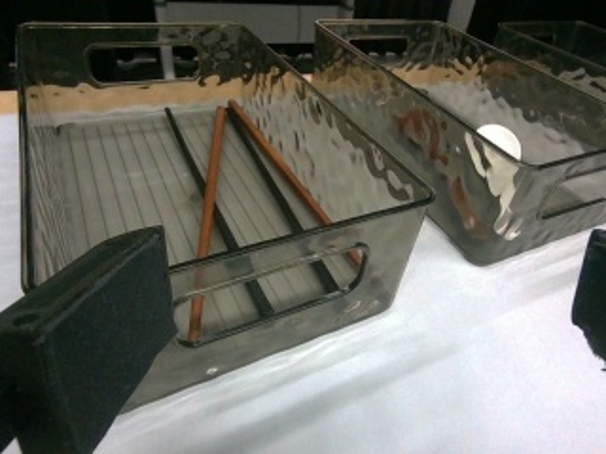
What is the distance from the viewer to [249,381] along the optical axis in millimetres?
188

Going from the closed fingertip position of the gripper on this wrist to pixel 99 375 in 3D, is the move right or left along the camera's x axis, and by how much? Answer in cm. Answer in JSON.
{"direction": "left", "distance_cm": 4.8}

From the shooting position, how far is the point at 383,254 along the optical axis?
0.185 m

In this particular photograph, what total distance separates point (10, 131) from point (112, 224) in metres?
0.147

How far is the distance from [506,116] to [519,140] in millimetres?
28

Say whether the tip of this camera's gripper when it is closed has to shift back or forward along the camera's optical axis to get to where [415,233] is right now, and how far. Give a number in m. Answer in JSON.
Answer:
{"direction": "forward", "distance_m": 0.075}

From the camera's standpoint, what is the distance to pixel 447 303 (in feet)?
0.763

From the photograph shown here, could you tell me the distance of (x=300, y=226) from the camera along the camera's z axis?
0.266m

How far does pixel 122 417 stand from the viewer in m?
0.173

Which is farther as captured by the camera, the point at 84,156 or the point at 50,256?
the point at 84,156

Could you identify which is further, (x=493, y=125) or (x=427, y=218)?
(x=493, y=125)

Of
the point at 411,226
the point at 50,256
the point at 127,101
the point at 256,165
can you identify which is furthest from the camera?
the point at 127,101

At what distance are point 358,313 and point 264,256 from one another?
0.273 ft

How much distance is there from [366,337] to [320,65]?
26.8 cm

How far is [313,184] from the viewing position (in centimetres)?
28.3

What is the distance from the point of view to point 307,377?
0.191 m

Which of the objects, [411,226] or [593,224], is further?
[593,224]

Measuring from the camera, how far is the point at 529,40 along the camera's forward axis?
16.98 inches

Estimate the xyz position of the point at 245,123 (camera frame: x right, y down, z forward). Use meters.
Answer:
(-0.049, -0.088, 0.357)

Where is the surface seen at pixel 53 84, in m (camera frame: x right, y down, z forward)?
(-0.186, -0.107, 0.320)

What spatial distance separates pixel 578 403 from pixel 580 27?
1.694ft

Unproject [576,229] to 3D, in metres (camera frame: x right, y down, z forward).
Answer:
(0.201, 0.002, 0.287)

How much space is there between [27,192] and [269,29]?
1.684 metres

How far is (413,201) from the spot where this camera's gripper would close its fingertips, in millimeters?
90

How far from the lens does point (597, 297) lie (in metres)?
0.074

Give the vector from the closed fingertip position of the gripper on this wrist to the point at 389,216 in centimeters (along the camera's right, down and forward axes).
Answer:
(1.8, -1.2, 5.6)

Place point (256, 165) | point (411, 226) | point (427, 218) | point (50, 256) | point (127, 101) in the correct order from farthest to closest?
point (127, 101) → point (256, 165) → point (427, 218) → point (411, 226) → point (50, 256)
